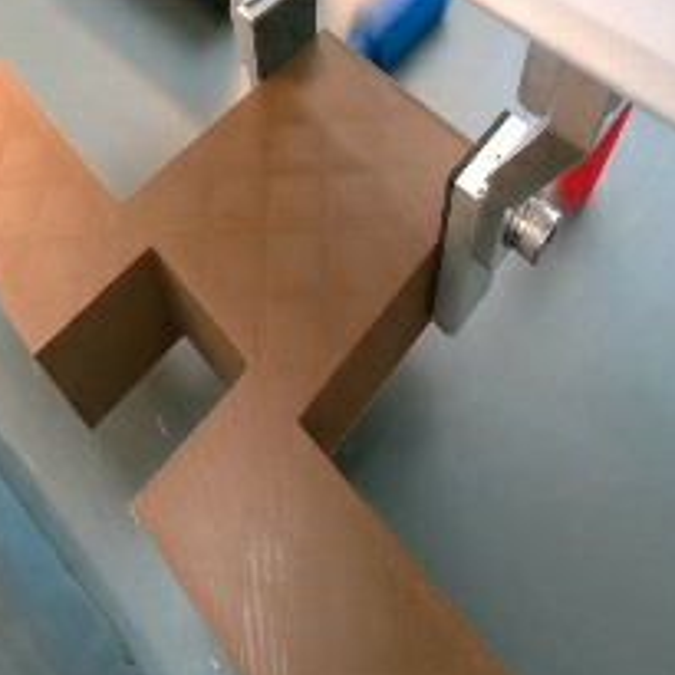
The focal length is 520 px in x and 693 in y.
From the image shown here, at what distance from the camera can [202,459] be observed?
0.103 meters

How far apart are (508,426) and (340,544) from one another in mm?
92

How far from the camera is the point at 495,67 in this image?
238mm

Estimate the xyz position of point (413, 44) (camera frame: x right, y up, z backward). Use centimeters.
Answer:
(3.6, 10.5, -24.3)

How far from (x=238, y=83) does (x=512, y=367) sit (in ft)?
0.500

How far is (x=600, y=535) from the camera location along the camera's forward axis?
0.511 ft

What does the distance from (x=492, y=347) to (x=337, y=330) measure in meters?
0.086

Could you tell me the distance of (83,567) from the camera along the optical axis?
5.98 inches

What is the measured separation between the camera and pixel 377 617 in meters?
0.091

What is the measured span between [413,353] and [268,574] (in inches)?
3.86

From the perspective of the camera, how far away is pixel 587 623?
14.6 centimetres

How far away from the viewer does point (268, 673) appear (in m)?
0.087

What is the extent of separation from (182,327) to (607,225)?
0.165 m

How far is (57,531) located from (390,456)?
104 mm

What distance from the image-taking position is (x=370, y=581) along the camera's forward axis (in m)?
0.093

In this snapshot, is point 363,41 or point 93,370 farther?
point 363,41

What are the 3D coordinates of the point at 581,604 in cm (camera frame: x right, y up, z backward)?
(7.0, -5.8, -14.8)

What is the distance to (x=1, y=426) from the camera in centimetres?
16.8

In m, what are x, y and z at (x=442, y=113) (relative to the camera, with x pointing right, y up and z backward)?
(0.045, 0.072, -0.218)

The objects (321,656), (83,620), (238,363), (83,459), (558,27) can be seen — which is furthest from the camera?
(83,459)

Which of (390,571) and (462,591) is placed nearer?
(390,571)

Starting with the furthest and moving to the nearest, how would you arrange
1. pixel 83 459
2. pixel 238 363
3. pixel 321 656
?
pixel 83 459 > pixel 238 363 > pixel 321 656

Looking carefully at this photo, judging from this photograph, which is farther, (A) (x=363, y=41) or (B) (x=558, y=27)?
(A) (x=363, y=41)
